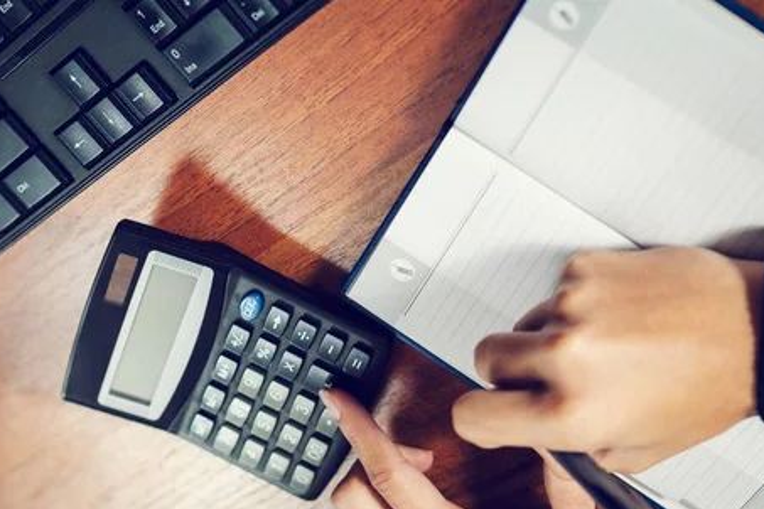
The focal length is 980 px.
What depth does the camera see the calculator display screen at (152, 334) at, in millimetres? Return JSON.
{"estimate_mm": 528}
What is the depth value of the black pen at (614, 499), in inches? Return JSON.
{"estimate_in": 16.4}
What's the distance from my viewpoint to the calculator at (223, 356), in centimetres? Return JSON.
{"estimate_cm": 53.3}
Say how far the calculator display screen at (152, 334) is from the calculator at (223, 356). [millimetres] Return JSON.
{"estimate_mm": 39}
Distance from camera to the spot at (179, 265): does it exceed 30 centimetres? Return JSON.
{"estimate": true}
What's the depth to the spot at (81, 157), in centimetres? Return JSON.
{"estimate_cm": 48.3}
